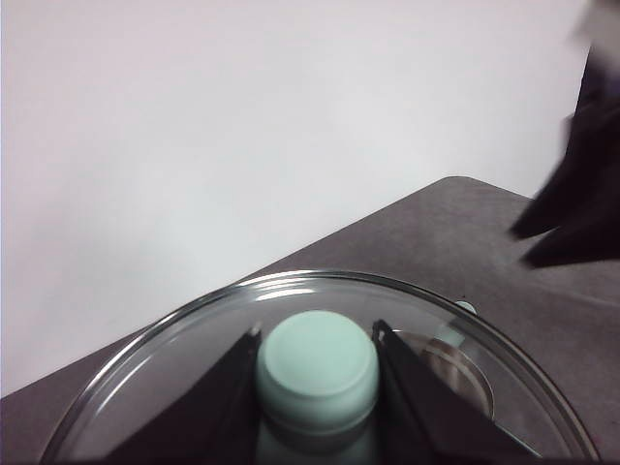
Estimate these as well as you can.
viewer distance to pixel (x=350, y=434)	0.098 metres
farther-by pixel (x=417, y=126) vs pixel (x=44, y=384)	0.322 metres
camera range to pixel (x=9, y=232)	0.528 metres
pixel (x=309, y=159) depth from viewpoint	0.783 metres
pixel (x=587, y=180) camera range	0.216 metres
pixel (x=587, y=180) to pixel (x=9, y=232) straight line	0.590 metres
